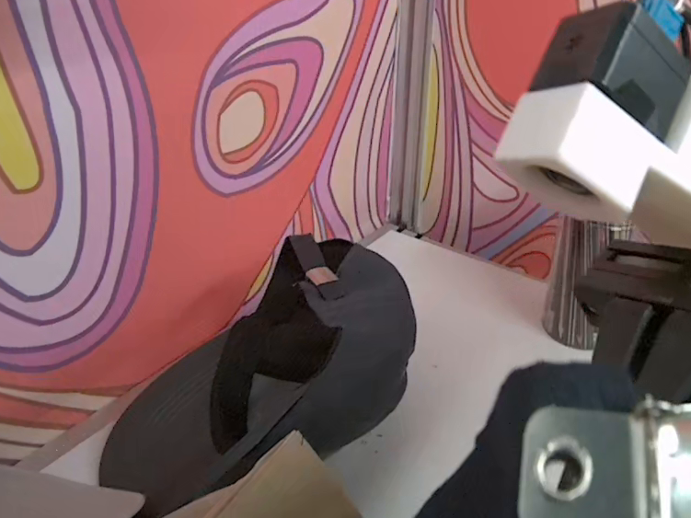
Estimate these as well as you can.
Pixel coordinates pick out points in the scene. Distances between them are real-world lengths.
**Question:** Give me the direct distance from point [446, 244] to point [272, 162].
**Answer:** 31.1cm

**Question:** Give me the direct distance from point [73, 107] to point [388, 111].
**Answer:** 40.7cm

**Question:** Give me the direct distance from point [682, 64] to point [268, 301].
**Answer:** 49.3cm

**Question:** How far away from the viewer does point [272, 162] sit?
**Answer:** 69.0cm

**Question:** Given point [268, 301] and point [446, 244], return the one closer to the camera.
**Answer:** Point [268, 301]

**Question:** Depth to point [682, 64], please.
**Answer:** 13.8cm

